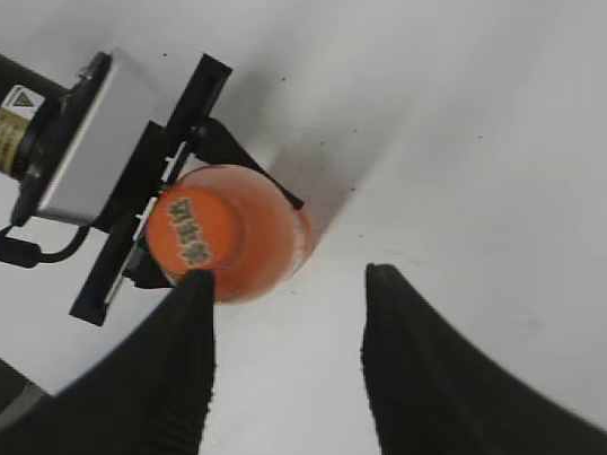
[request] Where along the depth axis is the cap near (194, 235), counting from the camera? No need to be exact.
[reply] 7 inches.
[request] Of point (332, 124) and point (104, 116), which one is farther from the camera?
[reply] Point (332, 124).
[request] If I drew a straight line from point (332, 124) to the cap near (194, 235), how long would it be? No need to be exact.
[reply] 10 inches.
[request] In this picture, how far from the camera is point (501, 132)? No need to be exact.
[reply] 16 inches.
